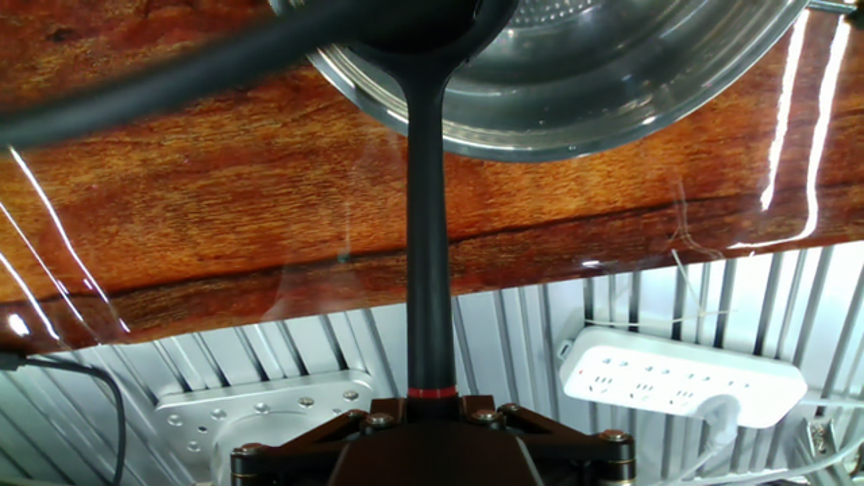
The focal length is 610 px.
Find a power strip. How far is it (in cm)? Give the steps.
Pixel: (675, 385)
Edge pixels: (565, 358), (799, 400)
Apparent size = sqrt((799 - 565)**2 + (400 - 358)**2) = 238 px
Real size ~ 24.4 cm
Distance from the camera = focal length * real size / apparent size = 610 * 24.4 / 238 = 62.5 cm
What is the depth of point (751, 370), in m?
0.586
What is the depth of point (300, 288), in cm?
53.5
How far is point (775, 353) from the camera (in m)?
0.603
